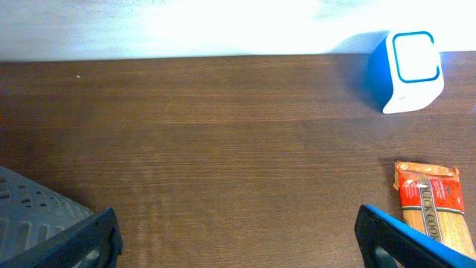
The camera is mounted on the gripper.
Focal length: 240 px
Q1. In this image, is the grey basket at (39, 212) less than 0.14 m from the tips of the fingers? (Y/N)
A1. N

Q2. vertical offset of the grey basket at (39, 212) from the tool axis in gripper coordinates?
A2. down: 0.087 m

